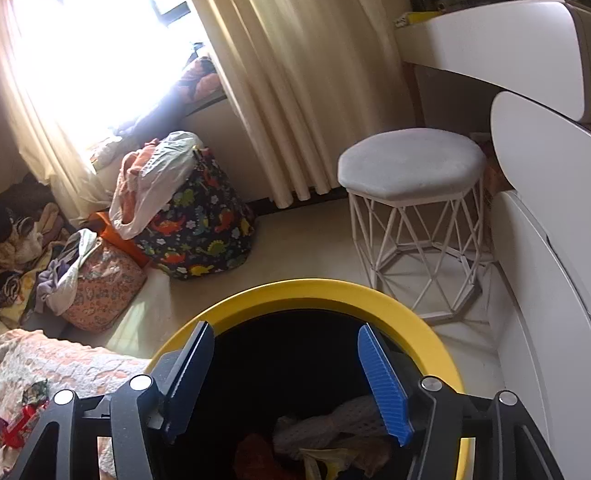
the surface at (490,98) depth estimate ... 83.4 centimeters
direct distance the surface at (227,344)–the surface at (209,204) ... 87.1 centimeters
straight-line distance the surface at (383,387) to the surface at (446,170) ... 49.3 centimeters
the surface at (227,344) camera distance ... 25.4 centimeters
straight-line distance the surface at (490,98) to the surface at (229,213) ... 121.5 centimeters
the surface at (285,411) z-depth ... 30.6 centimeters
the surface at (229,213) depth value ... 114.5 centimeters
